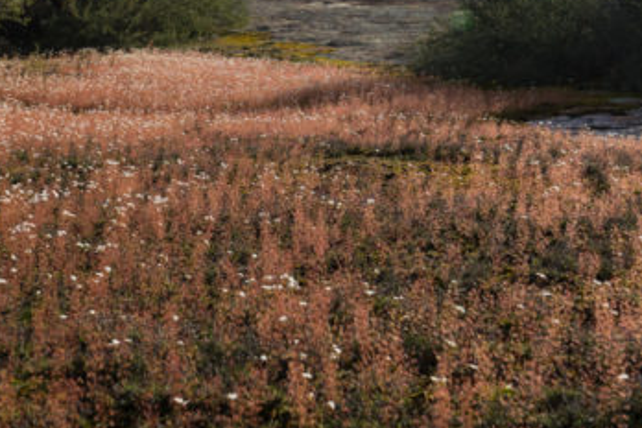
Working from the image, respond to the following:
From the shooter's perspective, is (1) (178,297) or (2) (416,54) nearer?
(1) (178,297)

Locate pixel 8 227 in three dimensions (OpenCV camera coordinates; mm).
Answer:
(-2690, 120, 6957)

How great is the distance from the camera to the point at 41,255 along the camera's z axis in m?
6.33

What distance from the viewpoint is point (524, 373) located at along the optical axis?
4813mm

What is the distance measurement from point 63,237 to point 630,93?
40.0 ft

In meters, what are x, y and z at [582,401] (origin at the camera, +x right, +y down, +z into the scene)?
(1.34, 0.96, 4.54)

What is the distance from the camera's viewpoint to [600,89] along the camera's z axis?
1664 cm

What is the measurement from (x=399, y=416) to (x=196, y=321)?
1636 millimetres

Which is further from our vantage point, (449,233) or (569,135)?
(569,135)

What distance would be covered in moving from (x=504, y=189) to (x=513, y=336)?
357cm

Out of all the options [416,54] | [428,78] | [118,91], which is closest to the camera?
[118,91]

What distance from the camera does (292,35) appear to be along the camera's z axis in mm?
29084

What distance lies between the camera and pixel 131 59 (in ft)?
68.7

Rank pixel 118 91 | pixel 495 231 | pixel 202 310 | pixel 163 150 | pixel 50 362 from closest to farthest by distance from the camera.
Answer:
1. pixel 50 362
2. pixel 202 310
3. pixel 495 231
4. pixel 163 150
5. pixel 118 91

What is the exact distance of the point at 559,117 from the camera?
13655mm

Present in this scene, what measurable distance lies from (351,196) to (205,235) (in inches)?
69.3

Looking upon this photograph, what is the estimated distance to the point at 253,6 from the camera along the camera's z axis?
36.1 meters

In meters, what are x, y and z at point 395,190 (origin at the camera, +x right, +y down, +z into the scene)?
(0.74, -0.24, 8.58)

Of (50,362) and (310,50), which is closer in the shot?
(50,362)

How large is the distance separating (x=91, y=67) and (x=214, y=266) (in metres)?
14.1

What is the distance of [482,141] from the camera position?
1097 centimetres

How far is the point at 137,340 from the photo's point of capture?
5.08m

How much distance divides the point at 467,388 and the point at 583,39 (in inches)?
553
